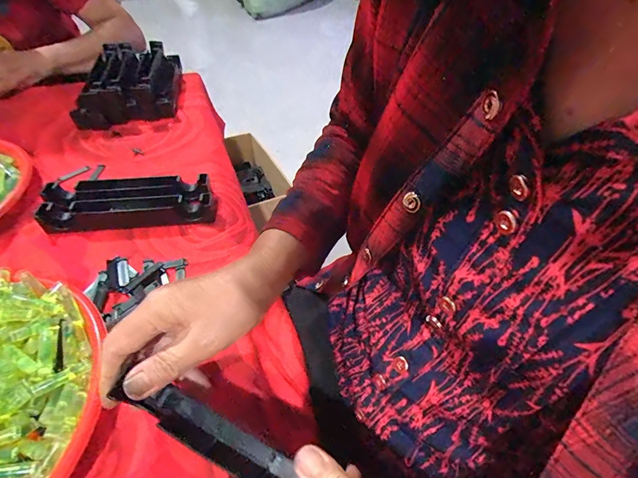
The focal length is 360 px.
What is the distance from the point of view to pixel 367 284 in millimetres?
307

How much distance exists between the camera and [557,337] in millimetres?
168

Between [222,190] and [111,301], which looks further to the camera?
[222,190]

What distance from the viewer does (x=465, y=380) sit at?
0.24 meters

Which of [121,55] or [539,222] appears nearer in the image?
[539,222]

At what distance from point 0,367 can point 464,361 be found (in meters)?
0.35

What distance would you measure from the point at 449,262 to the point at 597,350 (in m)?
0.08

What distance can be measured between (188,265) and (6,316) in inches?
6.14

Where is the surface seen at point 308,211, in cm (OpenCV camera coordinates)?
(-0.9, -2.4, 31.5)

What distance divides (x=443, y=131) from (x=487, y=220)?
53 millimetres

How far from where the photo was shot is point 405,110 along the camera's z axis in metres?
0.20

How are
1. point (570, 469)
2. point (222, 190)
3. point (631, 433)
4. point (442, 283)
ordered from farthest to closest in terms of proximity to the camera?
1. point (222, 190)
2. point (442, 283)
3. point (570, 469)
4. point (631, 433)

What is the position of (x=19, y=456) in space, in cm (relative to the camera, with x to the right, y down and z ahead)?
(-20.8, 15.1, 25.0)

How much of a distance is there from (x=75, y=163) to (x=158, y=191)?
161 mm

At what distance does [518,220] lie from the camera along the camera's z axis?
0.572 feet

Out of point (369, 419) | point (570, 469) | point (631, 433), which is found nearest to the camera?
point (631, 433)

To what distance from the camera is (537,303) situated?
179 millimetres

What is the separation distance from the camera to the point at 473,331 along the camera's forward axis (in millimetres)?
214

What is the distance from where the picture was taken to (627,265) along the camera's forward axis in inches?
5.55

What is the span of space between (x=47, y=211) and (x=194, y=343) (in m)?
0.30

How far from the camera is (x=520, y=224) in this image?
0.17 metres

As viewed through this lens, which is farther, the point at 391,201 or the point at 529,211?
the point at 391,201

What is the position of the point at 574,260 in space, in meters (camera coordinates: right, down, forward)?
(0.114, 0.010, 0.161)
